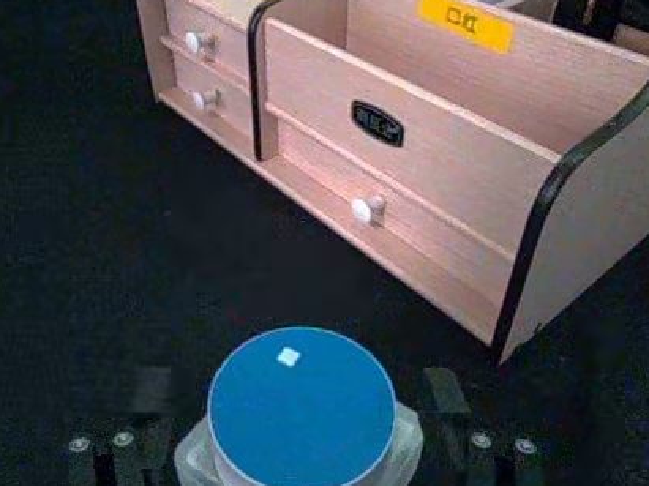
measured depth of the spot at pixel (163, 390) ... 14.9 centimetres
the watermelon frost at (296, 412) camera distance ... 17.7 centimetres
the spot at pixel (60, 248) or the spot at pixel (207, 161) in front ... the spot at pixel (60, 248)
